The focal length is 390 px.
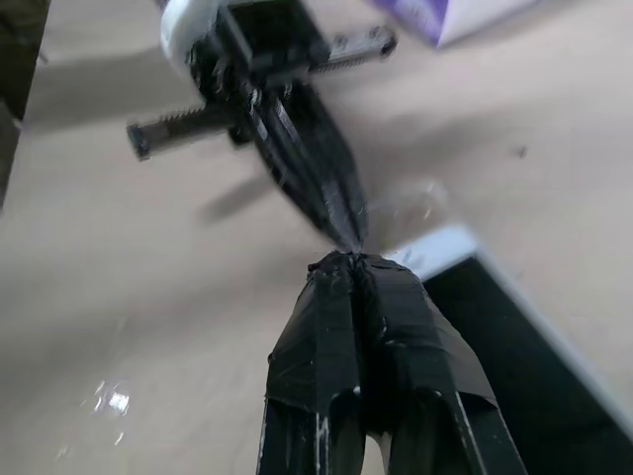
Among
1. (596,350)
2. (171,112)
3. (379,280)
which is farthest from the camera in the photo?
(171,112)

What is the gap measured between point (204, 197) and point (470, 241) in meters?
0.122

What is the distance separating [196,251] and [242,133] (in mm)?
57

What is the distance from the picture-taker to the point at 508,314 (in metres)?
0.146

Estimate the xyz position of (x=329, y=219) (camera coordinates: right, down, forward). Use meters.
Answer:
(0.007, -0.007, 0.146)

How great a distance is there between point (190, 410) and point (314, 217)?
84 millimetres

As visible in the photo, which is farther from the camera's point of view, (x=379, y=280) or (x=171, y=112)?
(x=171, y=112)

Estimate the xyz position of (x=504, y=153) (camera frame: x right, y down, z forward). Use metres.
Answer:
(0.095, -0.041, 0.190)

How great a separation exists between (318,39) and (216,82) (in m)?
0.047

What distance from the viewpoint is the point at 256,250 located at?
17.1 centimetres

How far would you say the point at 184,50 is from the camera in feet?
0.529

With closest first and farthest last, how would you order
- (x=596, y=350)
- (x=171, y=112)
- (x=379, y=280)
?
(x=379, y=280)
(x=596, y=350)
(x=171, y=112)

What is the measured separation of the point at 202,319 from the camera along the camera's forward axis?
157 millimetres

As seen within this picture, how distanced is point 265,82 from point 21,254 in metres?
0.136

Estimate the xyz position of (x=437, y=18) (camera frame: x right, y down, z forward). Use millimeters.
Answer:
(76, -131, 231)

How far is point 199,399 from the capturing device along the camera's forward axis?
14.2cm

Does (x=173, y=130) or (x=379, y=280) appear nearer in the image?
(x=379, y=280)

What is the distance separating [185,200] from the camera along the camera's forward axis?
0.186m

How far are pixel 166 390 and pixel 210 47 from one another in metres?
0.135

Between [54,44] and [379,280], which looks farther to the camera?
[54,44]

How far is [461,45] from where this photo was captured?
0.238m

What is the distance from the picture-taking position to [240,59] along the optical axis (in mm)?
143

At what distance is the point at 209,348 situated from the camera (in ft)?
0.496
